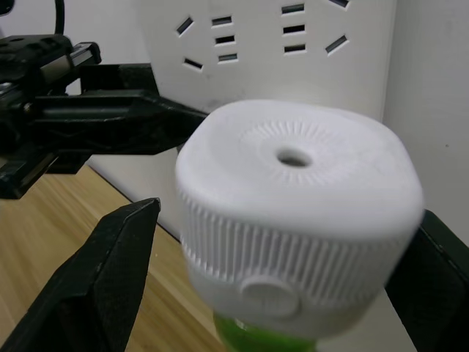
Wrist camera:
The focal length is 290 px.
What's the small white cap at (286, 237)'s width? Roughly 5.7 cm
